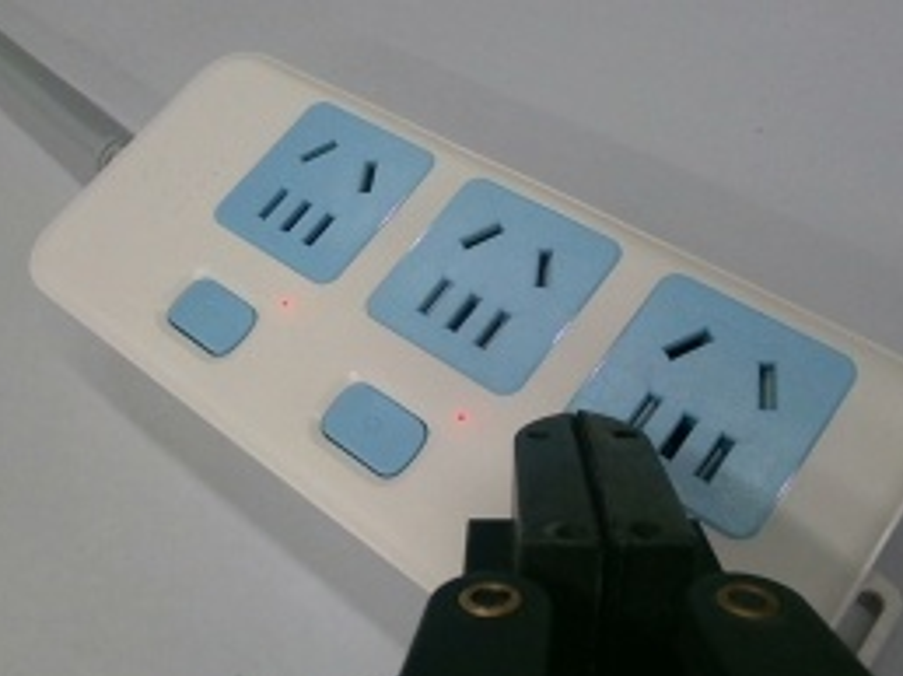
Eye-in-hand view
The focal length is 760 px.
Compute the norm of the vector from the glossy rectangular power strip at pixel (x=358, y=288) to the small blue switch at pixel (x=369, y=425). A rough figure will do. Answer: That's roughly 3 centimeters.
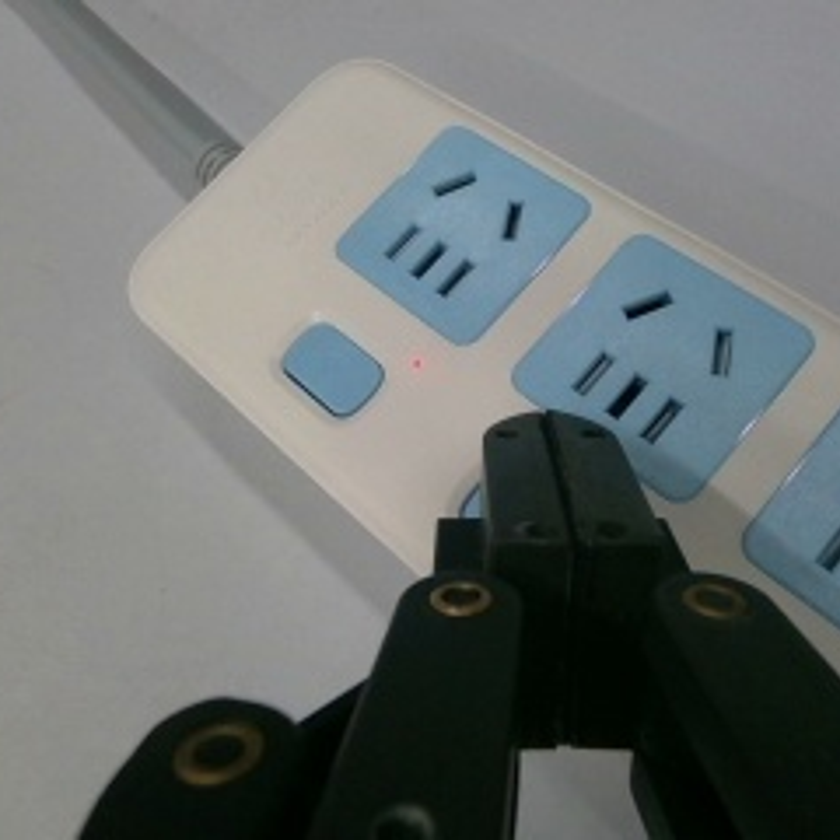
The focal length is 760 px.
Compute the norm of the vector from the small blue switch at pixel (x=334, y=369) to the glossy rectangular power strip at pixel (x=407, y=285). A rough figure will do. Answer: That's roughly 2 centimeters.
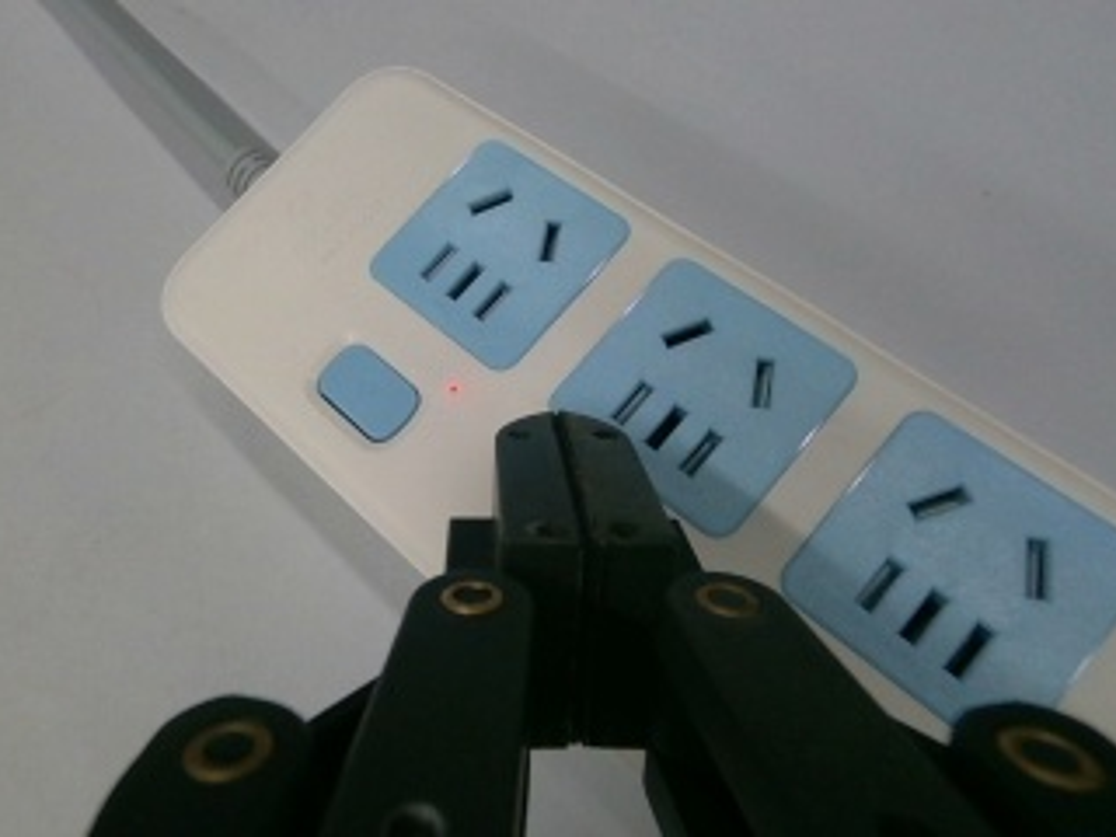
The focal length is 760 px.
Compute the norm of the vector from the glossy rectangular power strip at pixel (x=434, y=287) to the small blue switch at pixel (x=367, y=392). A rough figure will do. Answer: That's roughly 2 centimeters.
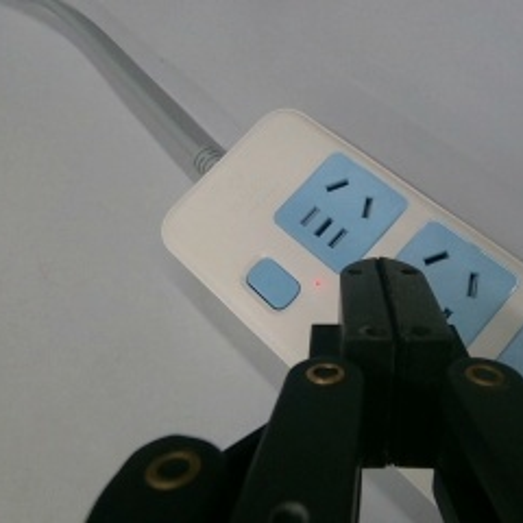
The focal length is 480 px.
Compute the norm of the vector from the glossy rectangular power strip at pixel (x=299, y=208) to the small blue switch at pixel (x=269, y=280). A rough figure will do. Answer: That's roughly 3 centimeters.
